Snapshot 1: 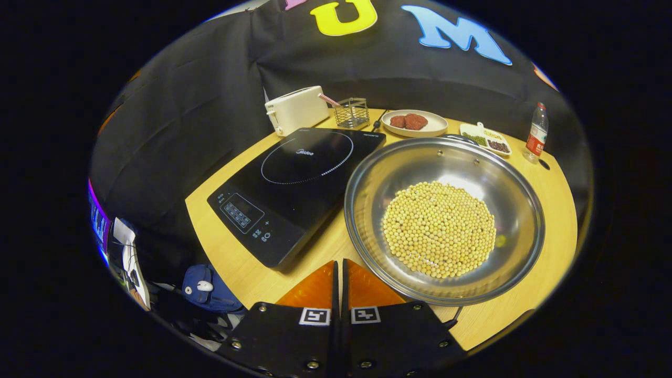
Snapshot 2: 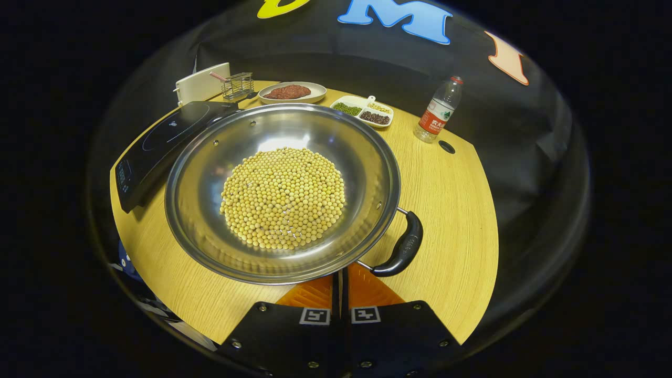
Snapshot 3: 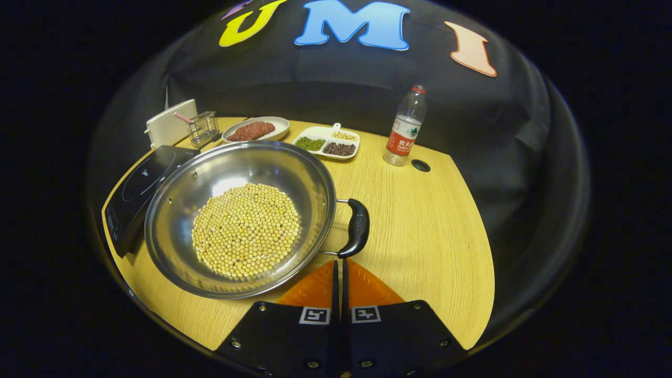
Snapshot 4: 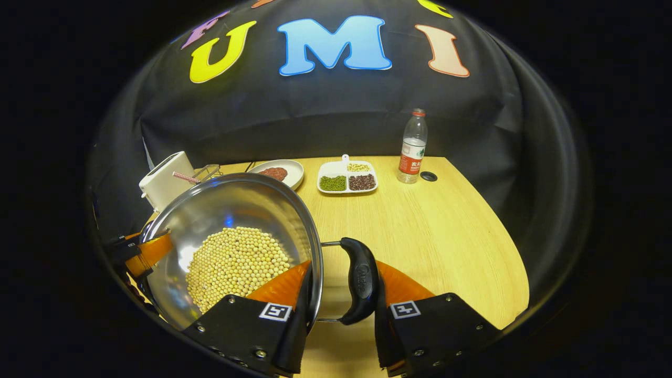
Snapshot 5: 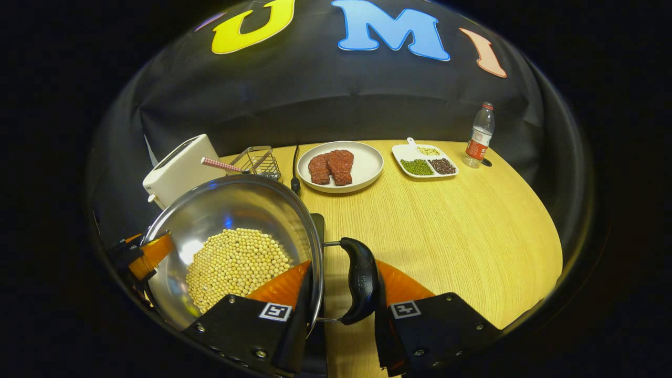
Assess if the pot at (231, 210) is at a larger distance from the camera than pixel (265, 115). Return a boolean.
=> False
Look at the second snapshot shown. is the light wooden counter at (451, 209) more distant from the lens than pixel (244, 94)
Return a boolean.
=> False
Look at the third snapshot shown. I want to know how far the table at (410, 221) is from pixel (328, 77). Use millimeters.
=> 488 millimetres.
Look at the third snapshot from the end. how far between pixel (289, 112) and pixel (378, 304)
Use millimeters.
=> 615 millimetres.
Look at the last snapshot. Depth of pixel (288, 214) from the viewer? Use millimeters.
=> 176 millimetres.
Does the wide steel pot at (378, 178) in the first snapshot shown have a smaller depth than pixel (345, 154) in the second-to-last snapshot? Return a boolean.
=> True
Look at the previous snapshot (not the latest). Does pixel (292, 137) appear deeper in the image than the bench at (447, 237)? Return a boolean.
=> True
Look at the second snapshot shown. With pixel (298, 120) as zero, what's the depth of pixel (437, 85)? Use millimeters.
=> 110 millimetres.
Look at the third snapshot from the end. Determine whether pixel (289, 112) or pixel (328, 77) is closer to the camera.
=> Pixel (328, 77).
